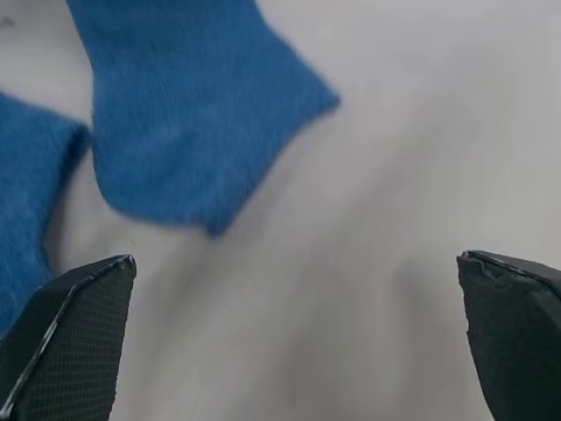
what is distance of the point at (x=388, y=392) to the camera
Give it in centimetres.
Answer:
11.6 cm
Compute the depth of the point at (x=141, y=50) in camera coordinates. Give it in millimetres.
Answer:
172 mm
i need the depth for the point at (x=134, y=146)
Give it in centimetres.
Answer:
15.0 cm
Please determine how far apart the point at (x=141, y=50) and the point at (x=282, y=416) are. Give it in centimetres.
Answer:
13.7 cm
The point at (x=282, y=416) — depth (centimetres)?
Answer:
11.3 cm
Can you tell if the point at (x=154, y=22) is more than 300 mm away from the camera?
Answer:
no
